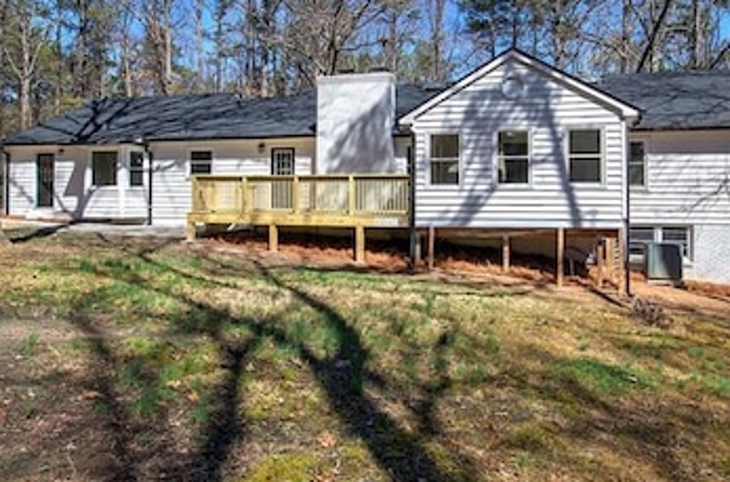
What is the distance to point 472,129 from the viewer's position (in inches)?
528

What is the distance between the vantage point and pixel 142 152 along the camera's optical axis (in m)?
19.1

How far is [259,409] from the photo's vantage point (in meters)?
4.60

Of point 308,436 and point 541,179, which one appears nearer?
point 308,436

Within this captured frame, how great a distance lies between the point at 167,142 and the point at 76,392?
1509cm

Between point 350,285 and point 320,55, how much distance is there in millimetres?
16793

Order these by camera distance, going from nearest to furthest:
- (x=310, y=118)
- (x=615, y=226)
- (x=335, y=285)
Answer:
1. (x=335, y=285)
2. (x=615, y=226)
3. (x=310, y=118)

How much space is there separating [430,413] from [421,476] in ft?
3.39

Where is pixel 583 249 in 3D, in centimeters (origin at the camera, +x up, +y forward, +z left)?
(-19, 1582, -569)

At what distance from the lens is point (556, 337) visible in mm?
7602

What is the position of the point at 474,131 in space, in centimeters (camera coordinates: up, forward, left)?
(244, 1341, -243)

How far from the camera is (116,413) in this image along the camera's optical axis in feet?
14.0

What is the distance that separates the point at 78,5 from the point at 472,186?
2581cm

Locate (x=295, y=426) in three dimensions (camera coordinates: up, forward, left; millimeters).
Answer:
(-1265, 4403, 470)

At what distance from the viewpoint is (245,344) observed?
6052 mm

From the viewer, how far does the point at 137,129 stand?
19356mm

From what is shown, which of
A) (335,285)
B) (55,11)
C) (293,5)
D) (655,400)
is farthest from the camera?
(55,11)

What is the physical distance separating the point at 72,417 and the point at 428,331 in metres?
3.99

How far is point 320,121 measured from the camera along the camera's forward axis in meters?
16.6

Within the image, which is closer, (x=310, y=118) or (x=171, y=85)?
(x=310, y=118)

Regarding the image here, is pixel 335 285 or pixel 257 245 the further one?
pixel 257 245

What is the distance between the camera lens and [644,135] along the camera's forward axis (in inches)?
581

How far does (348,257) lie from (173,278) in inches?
225
